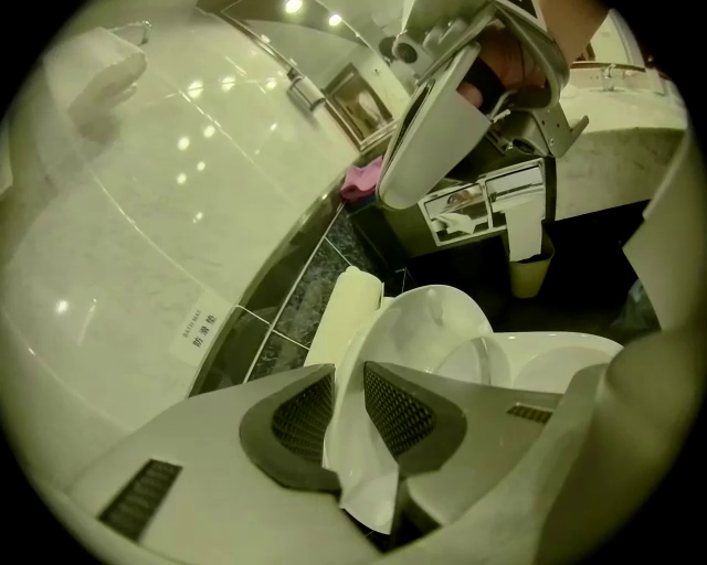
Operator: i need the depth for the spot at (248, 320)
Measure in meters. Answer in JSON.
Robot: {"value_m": 0.224}
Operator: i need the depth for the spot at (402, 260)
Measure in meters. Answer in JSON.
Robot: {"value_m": 0.552}
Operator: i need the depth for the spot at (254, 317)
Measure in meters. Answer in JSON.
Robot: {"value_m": 0.233}
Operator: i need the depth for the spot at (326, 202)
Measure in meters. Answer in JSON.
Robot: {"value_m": 0.396}
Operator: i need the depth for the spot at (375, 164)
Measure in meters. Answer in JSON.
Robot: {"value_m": 0.441}
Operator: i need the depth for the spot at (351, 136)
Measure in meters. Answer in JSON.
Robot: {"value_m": 0.536}
